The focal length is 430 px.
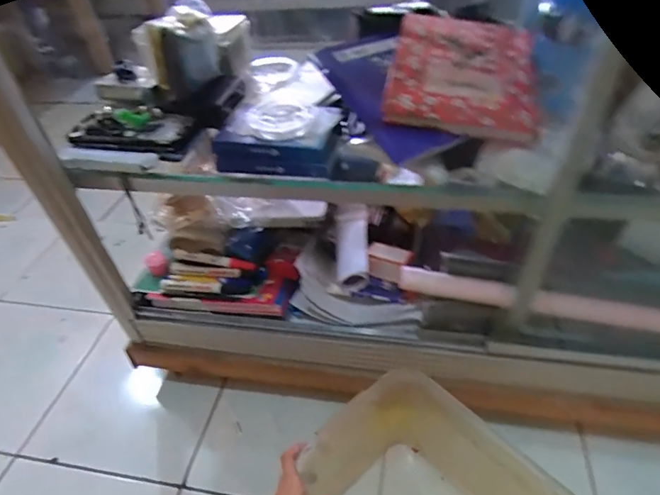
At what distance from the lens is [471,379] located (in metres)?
0.605

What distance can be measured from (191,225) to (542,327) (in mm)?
534

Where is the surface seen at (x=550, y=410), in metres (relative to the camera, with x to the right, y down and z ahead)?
(0.322, 0.238, 0.616)

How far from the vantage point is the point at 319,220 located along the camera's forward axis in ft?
2.265

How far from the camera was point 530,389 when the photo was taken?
23.41 inches

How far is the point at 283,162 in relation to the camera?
19.64 inches

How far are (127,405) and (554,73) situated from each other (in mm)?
867

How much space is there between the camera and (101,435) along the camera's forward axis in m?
0.760

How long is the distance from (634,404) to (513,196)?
37.4 cm

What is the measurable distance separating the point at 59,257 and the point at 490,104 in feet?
3.032

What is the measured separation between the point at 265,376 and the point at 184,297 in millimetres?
183

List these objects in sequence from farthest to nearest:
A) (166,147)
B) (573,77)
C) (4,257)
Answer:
(4,257) > (166,147) > (573,77)

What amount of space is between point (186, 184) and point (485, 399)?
0.515m

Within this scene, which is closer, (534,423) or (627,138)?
(627,138)

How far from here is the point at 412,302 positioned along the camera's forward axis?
2.022 feet

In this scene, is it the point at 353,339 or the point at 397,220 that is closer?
the point at 353,339

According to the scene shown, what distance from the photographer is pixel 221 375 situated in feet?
2.362

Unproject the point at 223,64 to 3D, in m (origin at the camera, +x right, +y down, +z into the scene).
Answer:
(-0.165, -0.285, 0.675)

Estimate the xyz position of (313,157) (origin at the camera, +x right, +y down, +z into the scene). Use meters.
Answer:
(-0.018, -0.101, 0.486)

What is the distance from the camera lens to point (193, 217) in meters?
0.681

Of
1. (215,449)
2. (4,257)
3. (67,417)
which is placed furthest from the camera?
(4,257)

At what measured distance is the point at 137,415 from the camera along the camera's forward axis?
799mm
